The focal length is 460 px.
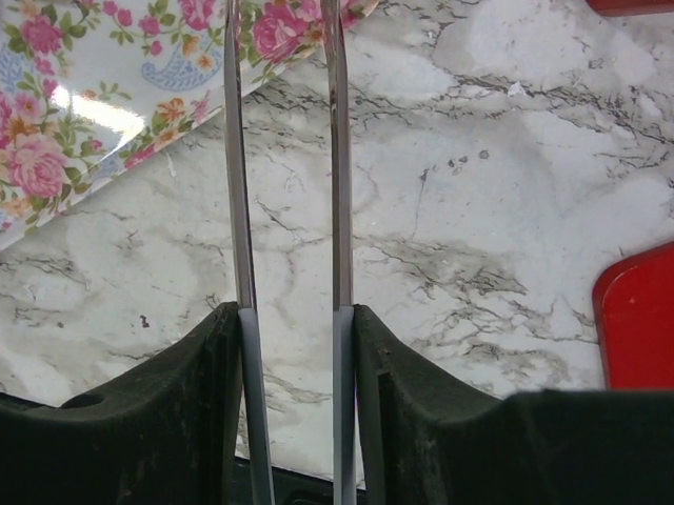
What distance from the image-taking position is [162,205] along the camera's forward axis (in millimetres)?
257

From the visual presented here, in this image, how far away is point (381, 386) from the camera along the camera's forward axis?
0.272ft

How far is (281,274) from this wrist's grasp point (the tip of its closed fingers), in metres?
0.137

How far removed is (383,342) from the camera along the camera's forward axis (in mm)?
108

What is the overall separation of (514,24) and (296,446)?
0.312 meters

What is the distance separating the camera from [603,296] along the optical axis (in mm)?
304

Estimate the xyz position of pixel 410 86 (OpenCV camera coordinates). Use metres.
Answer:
(0.039, -0.088, 0.245)

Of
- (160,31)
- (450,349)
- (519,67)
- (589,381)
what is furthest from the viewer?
(589,381)

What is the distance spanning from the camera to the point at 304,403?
12.96 inches

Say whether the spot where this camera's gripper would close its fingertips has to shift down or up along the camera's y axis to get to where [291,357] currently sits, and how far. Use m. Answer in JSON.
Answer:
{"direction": "down", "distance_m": 0.052}

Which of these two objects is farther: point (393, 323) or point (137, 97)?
point (393, 323)

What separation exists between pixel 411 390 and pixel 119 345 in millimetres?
268

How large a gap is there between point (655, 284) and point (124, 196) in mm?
339

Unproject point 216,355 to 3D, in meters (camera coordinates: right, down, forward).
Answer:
(-0.028, 0.023, 0.103)

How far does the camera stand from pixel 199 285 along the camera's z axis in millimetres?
281

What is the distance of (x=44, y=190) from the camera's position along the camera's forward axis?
9.58 inches

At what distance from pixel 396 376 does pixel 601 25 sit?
245mm

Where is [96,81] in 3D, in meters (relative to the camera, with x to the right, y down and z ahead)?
(-0.121, -0.086, 0.223)

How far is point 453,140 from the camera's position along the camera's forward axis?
260mm

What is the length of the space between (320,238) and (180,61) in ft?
0.400

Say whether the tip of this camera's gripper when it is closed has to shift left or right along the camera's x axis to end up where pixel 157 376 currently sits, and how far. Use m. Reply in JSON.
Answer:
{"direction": "left", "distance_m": 0.022}

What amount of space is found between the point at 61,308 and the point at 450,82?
0.876ft

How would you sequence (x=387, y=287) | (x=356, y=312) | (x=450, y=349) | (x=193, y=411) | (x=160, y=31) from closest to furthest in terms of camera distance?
(x=193, y=411) → (x=356, y=312) → (x=160, y=31) → (x=387, y=287) → (x=450, y=349)

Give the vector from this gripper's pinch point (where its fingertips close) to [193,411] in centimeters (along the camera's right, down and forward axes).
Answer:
(-1.4, 1.0, -6.5)

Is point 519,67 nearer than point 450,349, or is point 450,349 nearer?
point 519,67

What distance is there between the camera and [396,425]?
6.7cm

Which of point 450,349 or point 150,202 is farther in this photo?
point 450,349
